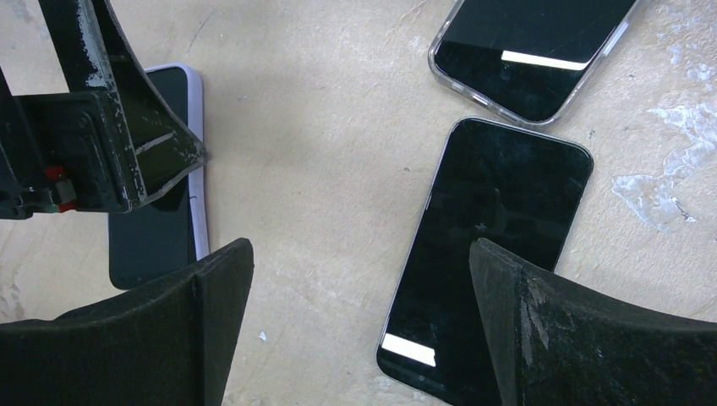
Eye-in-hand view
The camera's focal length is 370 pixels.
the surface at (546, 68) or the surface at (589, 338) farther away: surface at (546, 68)
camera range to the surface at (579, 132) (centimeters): 18.0
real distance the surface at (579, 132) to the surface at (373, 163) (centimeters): 10.6
